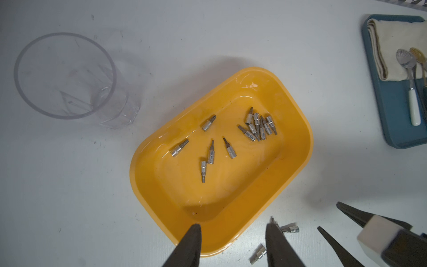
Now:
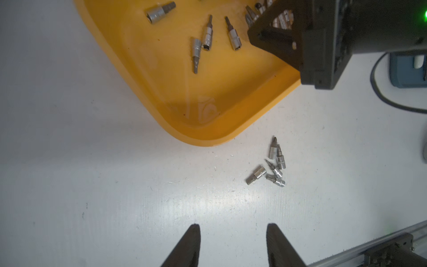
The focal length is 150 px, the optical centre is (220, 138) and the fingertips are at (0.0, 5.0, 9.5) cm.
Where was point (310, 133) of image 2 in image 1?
[307, 208]
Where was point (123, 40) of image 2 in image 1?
[155, 173]
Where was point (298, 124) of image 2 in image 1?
[294, 202]
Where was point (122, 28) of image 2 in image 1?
[155, 166]
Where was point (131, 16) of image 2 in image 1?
[161, 156]
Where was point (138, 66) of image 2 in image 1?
[164, 187]
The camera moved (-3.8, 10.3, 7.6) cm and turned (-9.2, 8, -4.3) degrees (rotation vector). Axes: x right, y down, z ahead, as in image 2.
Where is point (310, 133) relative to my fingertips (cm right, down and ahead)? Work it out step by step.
Same point in image 1: (307, 208)
Lens distortion: small, but non-square pixels can throw off triangulation
Estimated depth ≈ 27.3 cm
Right of the camera = (x − centre x) × depth / focal length = (310 − 220) × 27.3 / 150 = 16.4 cm
Down from the camera = (y − centre y) × depth / focal length = (133 − 138) × 27.3 / 150 = -0.9 cm
Offset = (right, down, depth) − fingertips = (16.4, -0.9, 27.3) − (0.0, 5.0, 9.5) = (16.4, -5.9, 17.8) cm
Would closing now pinch that exact spot? no
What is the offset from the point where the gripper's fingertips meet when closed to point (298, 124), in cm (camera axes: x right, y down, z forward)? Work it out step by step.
Same point in image 1: (294, 202)
Lens distortion: small, but non-square pixels can throw off triangulation
Estimated depth ≈ 26.2 cm
Right of the camera ≈ 13.7 cm
Down from the camera ≈ -2.3 cm
Offset = (right, down, depth) − fingertips = (13.7, -2.3, 26.2) − (0.0, 5.0, 9.5) = (13.7, -7.3, 16.7) cm
Would closing now pinch that exact spot? no
